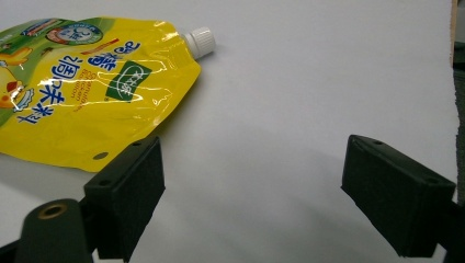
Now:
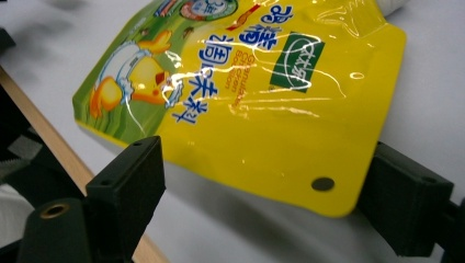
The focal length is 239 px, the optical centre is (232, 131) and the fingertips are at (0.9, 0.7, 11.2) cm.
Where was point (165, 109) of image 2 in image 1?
[12, 112]
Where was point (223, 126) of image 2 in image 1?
[61, 123]
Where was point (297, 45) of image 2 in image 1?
[131, 70]
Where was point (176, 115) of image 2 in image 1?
[20, 117]
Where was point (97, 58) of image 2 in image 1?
out of view
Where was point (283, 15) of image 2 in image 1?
[132, 49]
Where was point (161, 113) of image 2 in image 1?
[7, 116]
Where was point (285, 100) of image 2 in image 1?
[115, 108]
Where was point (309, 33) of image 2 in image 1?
[142, 63]
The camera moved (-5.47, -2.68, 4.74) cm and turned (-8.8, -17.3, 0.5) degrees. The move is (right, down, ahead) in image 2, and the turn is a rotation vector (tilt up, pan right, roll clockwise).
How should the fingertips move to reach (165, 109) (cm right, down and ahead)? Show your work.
In image 1: (12, 112)
Lens distortion: small
Corrected for the turn = (12, 112) rotated by (8.8, 17.3, -0.5) degrees = (116, 83)
Parallax in x = 116 - 165 = -49 px
Pixels from centre = 116 - 232 = -116 px
Depth = (focal length · move right - pixels from centre · move ahead) / parallax = (239 · (-5.47) - (-116) · 4.74) / (-49) = (-1307.33 - (-549.84)) / (-49) = -757.49 / (-49) = 15.5 cm
Right of the camera = (x - centre x) · depth / focal length = (165 - 232) · 15.5 / 239 = -4.3 cm
Down from the camera = (y - centre y) · depth / focal length = (109 - 131) · 15.5 / 239 = -1.4 cm
Offset = (right, down, depth) - fingertips = (-4.3, -1.4, 15.5) - (0.9, 0.7, 11.2) = (-5.2, -2.1, 4.3) cm
If I closed now, would that point be between the fingertips? no
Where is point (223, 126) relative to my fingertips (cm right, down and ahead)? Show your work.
In image 1: (61, 123)
Lens distortion: small
Corrected for the turn = (61, 123) rotated by (8.8, 17.3, -0.5) degrees = (151, 90)
Parallax in x = 151 - 223 = -72 px
Pixels from centre = 151 - 232 = -81 px
Depth = (focal length · move right - pixels from centre · move ahead) / parallax = (239 · (-5.47) - (-81) · 4.74) / (-72) = (-1307.33 - (-383.94)) / (-72) = -923.39 / (-72) = 12.8 cm
Right of the camera = (x - centre x) · depth / focal length = (223 - 232) · 12.8 / 239 = -0.5 cm
Down from the camera = (y - centre y) · depth / focal length = (126 - 131) · 12.8 / 239 = -0.3 cm
Offset = (right, down, depth) - fingertips = (-0.5, -0.3, 12.8) - (0.9, 0.7, 11.2) = (-1.4, -1.0, 1.6) cm
If I closed now, would that point be between the fingertips? no
